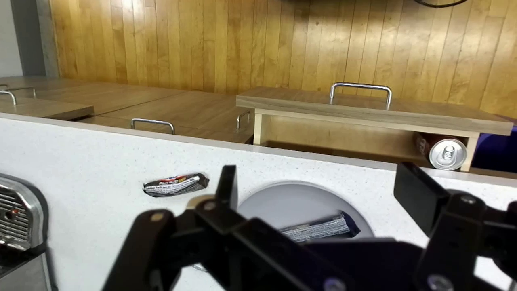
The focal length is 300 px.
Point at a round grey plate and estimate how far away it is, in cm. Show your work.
Pixel: (289, 203)
Opposite edges: (245, 200), (359, 213)
Size in the image = √((359 − 245)² + (213 − 200)²) = 115 px
Actual size ≈ 19.0 cm
Distance = focal length × actual size ÷ size in the image = 300 × 19.0 ÷ 115 = 49.6 cm
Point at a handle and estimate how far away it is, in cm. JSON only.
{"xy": [135, 119], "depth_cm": 68.6}
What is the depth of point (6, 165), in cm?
60.5
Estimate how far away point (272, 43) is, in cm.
130.4
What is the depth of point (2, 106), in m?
0.732
